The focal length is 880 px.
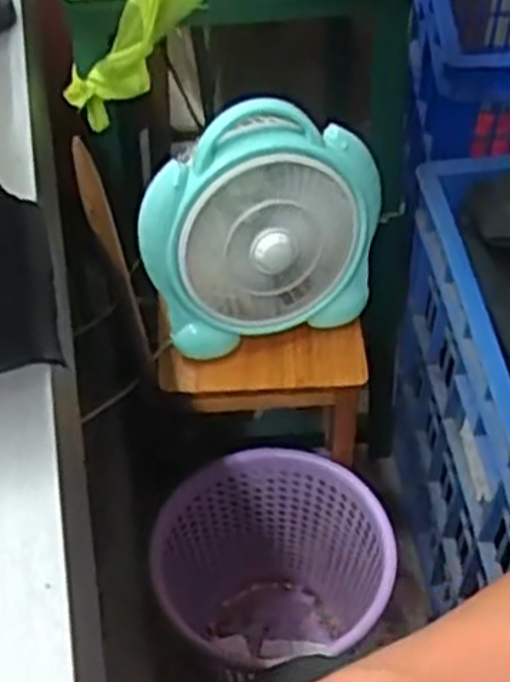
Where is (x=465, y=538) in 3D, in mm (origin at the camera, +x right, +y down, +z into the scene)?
(254, 238, 1045)

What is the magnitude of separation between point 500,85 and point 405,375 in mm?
394

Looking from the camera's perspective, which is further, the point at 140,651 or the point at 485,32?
the point at 485,32

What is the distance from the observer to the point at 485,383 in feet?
2.95

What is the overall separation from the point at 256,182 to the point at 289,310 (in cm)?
13.8

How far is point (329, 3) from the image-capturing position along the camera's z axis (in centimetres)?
86.1

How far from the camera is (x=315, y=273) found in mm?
932

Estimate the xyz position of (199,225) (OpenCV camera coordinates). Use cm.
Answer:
(-5.5, -11.1, 90.0)

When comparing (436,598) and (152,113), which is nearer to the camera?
(436,598)

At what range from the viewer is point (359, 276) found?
3.089 feet

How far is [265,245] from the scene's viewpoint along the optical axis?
0.87 metres

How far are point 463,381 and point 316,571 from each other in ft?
1.24

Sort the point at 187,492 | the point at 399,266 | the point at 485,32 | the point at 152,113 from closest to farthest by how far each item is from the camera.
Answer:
the point at 187,492 → the point at 399,266 → the point at 152,113 → the point at 485,32

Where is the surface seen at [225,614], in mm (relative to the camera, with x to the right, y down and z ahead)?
(-42, 381, 1197)

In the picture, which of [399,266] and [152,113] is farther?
[152,113]

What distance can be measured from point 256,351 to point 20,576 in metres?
0.51

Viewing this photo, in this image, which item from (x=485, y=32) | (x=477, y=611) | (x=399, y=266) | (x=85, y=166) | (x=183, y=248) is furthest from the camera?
(x=485, y=32)

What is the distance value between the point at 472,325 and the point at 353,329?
4.92 inches

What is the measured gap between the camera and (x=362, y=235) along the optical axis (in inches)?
35.98

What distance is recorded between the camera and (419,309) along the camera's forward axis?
3.782ft

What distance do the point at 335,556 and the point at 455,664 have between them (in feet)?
2.75

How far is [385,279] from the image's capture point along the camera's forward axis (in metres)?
1.15

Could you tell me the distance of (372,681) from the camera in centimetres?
32.5
